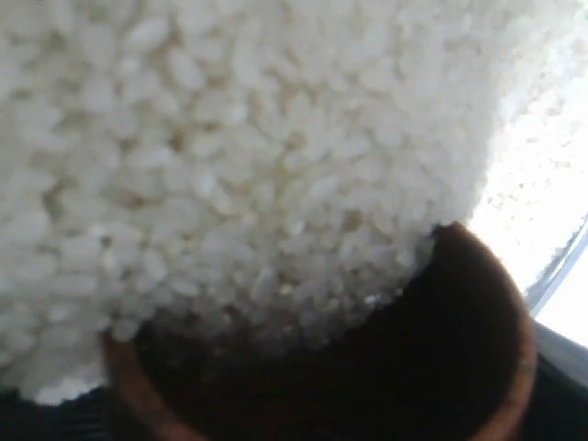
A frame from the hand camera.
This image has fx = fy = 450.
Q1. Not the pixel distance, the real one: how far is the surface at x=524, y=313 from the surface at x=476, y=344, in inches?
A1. 0.5 in

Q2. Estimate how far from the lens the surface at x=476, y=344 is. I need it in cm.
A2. 9.2 cm

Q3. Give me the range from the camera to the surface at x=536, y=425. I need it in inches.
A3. 3.1 in

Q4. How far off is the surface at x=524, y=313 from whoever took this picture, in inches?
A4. 3.2 in

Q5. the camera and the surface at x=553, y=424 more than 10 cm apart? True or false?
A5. false

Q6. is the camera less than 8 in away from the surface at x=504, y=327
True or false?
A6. true

